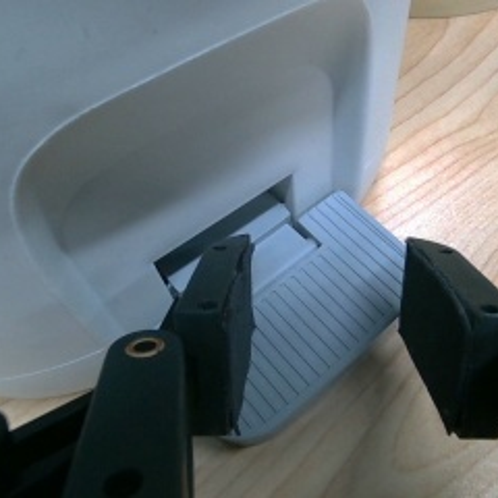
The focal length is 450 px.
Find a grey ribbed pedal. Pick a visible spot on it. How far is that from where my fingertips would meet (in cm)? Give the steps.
Where the fingertips would meet: at (322, 279), depth ≈ 11.4 cm
Grey ribbed pedal: at (328, 306), depth ≈ 9.9 cm
Forward = object depth − fingertip depth = 9.9 − 11.4 = -1.5 cm
Right of the fingertips ≈ 0.0 cm
Down from the fingertips ≈ 0.5 cm
Distance = √(forward² + right² + down²) = √((-1.5)² + 0.0² + 0.5²) = 1.6 cm
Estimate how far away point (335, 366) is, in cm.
9.4
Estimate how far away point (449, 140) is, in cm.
16.4
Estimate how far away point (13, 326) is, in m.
0.082
